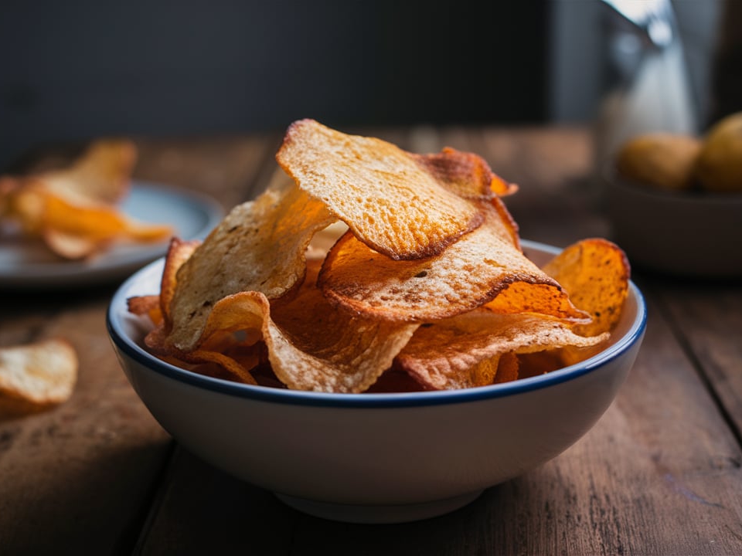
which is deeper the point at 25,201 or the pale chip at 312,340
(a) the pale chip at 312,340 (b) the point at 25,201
(b) the point at 25,201
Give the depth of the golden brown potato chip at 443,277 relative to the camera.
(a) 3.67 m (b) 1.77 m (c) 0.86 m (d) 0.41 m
(d) 0.41 m
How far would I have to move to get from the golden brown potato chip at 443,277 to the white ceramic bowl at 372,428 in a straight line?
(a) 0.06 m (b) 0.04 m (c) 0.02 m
(a) 0.06 m
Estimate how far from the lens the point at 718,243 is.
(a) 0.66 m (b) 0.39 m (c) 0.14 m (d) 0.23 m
(a) 0.66 m
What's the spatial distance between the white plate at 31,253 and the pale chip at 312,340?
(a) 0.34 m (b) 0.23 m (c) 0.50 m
(a) 0.34 m
